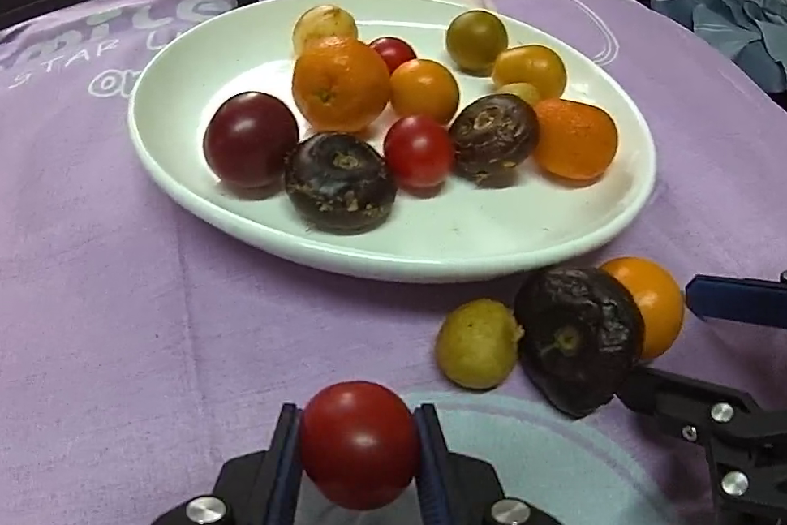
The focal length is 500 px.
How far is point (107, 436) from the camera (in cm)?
13.9
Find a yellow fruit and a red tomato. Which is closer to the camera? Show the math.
Yellow fruit: at (479, 337), depth: about 14.6 cm
Red tomato: at (357, 432), depth: about 10.3 cm
Depths: 10.3 < 14.6
Answer: red tomato
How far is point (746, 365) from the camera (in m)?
0.161
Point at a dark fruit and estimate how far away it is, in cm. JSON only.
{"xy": [582, 326], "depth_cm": 13.4}
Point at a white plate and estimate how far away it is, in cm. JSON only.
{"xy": [466, 230], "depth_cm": 19.3}
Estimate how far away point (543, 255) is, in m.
0.148
